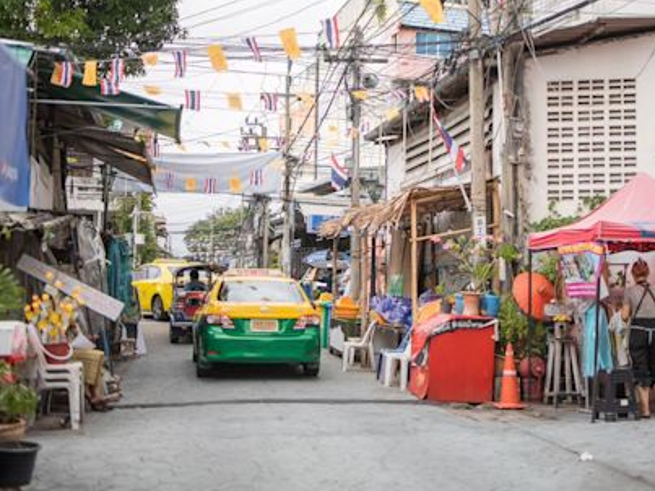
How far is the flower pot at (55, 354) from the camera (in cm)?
963.3
